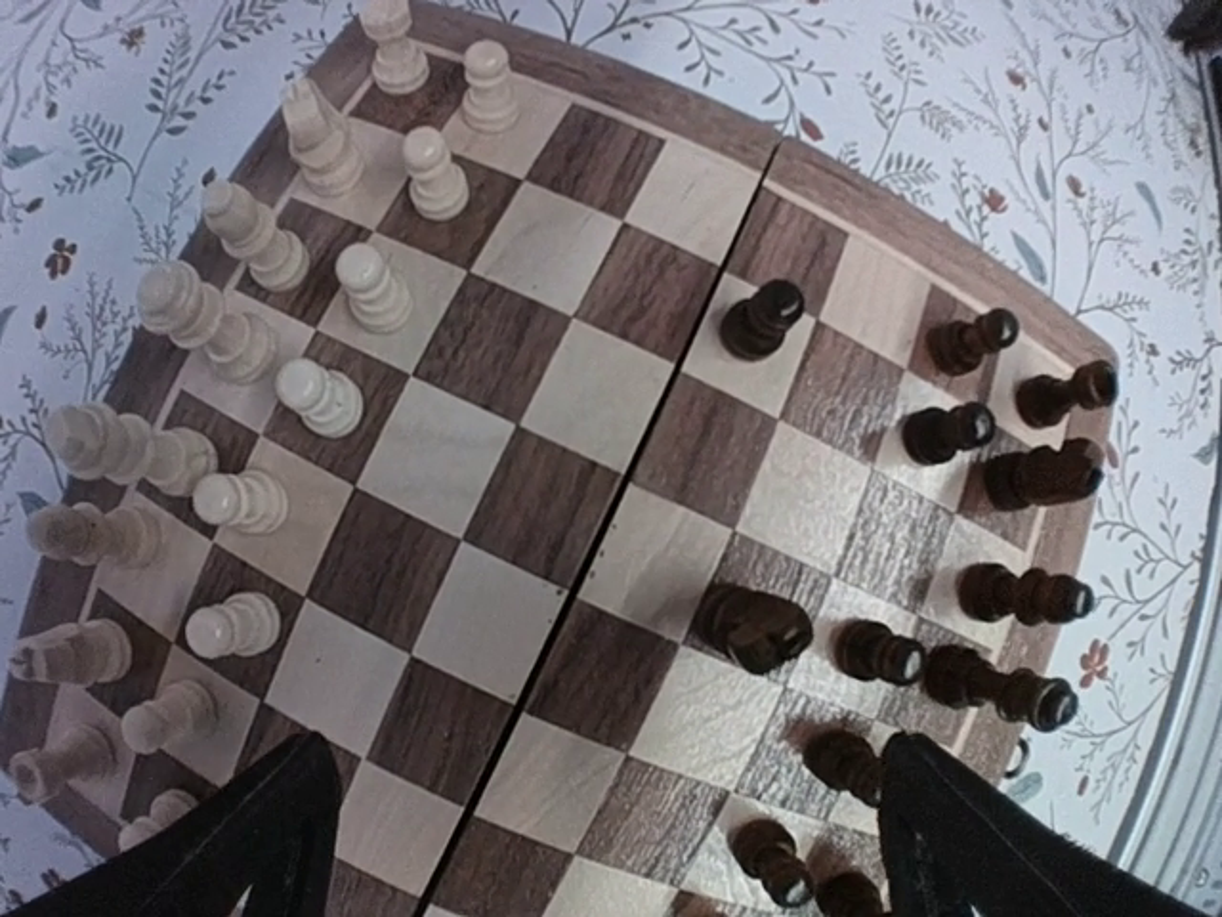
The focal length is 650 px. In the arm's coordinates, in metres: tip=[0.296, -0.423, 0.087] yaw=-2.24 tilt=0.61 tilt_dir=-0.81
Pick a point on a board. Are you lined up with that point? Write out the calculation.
Board: pixel (489, 564)
Going straight down, the gripper lands at: (587, 701)
Error right in the picture ≈ -0.022 m
Error up in the picture ≈ 0.033 m
Picture right, in the arm's axes = (cos(yaw), sin(yaw)) = (cos(-2.24), sin(-2.24)) = (-0.620, -0.784)
Picture up, in the arm's axes = (-sin(yaw), cos(yaw)) = (0.784, -0.620)
Move = error right × picture right + error up × picture up = -0.022 × (-0.620, -0.784) + 0.033 × (0.784, -0.620) = (0.040, -0.003) m
Target = tip + move = (0.296, -0.423) + (0.040, -0.003) = (0.336, -0.426) m
Distance to move = √(0.040² + (-0.003)²) = 0.040 m
Lined up (within 0.02 m)? 0.040 ≥ 0.02, so no
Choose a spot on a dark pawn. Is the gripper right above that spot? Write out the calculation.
Dark pawn: pixel (757, 323)
Going straight down, the gripper lands at: (587, 701)
Error right in the picture ≈ 0.037 m
Error up in the picture ≈ 0.087 m
Picture right, in the arm's axes = (cos(yaw), sin(yaw)) = (cos(-2.24), sin(-2.24)) = (-0.620, -0.784)
Picture up, in the arm's axes = (-sin(yaw), cos(yaw)) = (0.784, -0.620)
Move = error right × picture right + error up × picture up = 0.037 × (-0.620, -0.784) + 0.087 × (0.784, -0.620) = (0.045, -0.083) m
Target = tip + move = (0.296, -0.423) + (0.045, -0.083) = (0.341, -0.506) m
Distance to move = √(0.045² + (-0.083)²) = 0.094 m
Lined up (within 0.02 m)? 0.094 ≥ 0.02, so no
